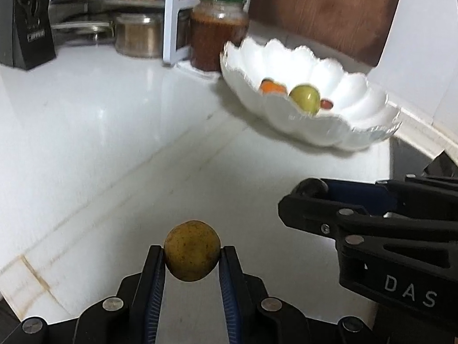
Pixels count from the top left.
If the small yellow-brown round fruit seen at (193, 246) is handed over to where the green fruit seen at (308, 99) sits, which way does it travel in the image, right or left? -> Right
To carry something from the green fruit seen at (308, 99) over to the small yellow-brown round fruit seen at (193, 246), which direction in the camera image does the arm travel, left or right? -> Left
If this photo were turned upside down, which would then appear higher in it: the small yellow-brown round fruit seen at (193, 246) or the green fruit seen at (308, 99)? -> The small yellow-brown round fruit
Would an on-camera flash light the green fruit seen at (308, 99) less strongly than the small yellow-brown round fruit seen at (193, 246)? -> Yes
